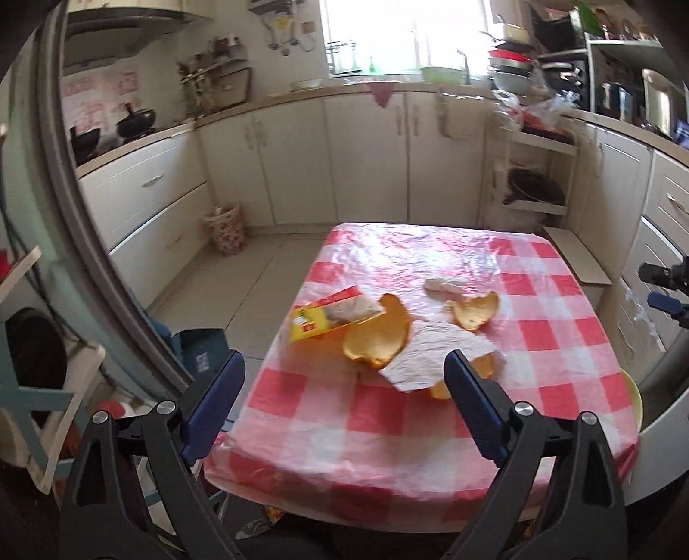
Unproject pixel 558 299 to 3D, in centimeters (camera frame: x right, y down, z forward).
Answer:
(35.3, 3.1, 32.7)

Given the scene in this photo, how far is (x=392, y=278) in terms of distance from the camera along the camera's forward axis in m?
0.415

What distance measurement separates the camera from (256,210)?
1.416 m

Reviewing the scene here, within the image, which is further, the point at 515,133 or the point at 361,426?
the point at 515,133

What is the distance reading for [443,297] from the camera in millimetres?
369

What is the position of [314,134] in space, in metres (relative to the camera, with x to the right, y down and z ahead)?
(-0.135, -0.687, 1.110)

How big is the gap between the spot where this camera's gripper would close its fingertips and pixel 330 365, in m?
0.176

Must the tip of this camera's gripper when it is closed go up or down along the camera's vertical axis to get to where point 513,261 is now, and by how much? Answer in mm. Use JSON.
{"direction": "up", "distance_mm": 70}

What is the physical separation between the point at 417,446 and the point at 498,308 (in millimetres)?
210

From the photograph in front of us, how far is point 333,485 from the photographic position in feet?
0.596

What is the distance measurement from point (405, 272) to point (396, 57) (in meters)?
1.619

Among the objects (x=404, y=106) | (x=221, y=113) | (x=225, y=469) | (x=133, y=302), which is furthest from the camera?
(x=221, y=113)

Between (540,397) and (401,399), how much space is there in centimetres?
16.7

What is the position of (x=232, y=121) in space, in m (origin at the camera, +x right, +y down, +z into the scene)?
(-0.567, -0.815, 1.103)

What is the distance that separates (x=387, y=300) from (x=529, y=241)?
38.8 centimetres

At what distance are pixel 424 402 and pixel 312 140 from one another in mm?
1208

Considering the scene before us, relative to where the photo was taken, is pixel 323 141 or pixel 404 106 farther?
pixel 323 141

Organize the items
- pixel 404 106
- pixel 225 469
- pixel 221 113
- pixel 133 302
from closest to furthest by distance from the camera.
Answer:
pixel 225 469 → pixel 133 302 → pixel 404 106 → pixel 221 113

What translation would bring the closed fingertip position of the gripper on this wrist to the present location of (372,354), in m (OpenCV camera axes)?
(0.033, 0.047, 0.152)

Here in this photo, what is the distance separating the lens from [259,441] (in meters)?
0.217

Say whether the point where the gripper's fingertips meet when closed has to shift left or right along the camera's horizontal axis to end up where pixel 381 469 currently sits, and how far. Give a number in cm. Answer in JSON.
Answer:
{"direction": "right", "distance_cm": 3.5}

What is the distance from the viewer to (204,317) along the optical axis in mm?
1014

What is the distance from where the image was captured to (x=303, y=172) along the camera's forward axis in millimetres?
1241

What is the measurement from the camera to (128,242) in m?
0.835

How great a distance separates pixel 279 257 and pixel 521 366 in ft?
3.998

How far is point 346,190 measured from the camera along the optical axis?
4.158 feet

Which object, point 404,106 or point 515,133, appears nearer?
point 515,133
